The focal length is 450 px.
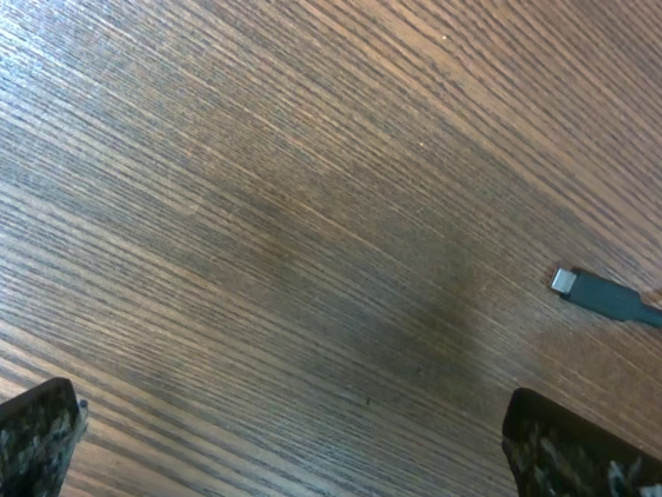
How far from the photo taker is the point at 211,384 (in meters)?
0.138

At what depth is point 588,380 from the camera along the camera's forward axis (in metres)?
0.179

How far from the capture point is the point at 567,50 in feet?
0.490

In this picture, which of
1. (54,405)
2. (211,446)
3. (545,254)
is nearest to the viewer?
(54,405)

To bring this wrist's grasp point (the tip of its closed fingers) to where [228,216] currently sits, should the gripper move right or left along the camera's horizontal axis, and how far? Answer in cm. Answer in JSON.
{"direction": "left", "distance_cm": 2.2}

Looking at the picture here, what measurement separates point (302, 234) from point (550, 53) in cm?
9.9

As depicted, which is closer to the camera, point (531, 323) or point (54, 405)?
point (54, 405)

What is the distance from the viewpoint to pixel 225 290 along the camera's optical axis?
13.4cm

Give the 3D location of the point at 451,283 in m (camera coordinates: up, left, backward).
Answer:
(-0.012, -0.040, -0.154)

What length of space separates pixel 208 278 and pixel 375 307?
0.179ft

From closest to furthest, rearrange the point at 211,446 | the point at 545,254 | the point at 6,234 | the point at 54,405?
the point at 54,405
the point at 6,234
the point at 211,446
the point at 545,254

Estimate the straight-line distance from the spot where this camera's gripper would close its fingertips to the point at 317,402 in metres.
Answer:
0.057

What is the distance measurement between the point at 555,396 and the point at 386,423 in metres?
0.068

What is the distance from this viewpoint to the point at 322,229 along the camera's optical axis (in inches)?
5.45

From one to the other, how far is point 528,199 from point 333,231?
69 mm

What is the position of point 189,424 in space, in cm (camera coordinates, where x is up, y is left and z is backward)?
(-5.6, 4.5, -13.9)

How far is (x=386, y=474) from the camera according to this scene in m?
0.162

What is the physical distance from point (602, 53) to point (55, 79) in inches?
6.59

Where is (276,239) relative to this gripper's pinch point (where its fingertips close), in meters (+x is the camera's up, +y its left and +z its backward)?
(0.037, 0.009, -0.040)

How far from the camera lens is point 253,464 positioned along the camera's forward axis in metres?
0.147

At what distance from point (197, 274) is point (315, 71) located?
0.068 metres

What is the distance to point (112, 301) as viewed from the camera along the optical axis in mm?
125

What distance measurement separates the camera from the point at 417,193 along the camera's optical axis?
0.145m

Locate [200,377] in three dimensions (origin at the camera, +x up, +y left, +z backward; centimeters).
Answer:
(-4.0, 4.1, -13.7)

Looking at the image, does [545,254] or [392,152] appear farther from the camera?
[545,254]

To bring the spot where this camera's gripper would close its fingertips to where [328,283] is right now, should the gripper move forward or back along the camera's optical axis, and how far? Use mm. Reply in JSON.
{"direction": "forward", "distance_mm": 48}
